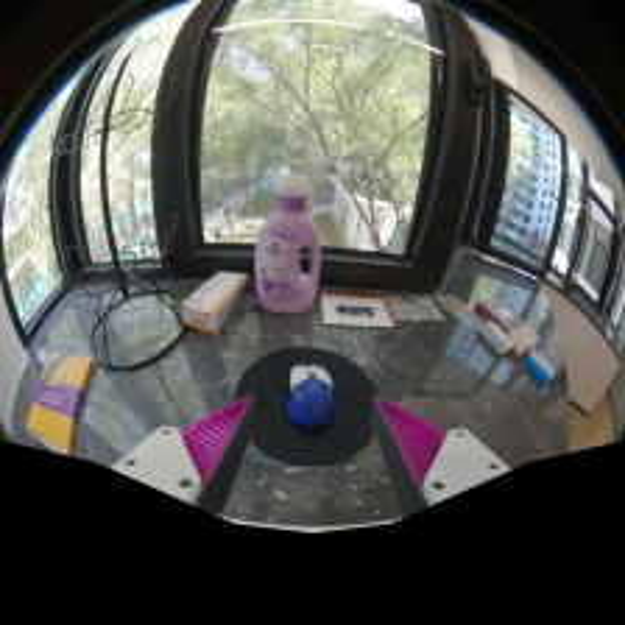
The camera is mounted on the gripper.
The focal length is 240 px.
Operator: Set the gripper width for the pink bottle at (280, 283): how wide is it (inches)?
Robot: The width across the pink bottle at (280, 283) works out to 4.5in.
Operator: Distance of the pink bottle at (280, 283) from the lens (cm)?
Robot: The pink bottle at (280, 283) is at a depth of 47.0cm.
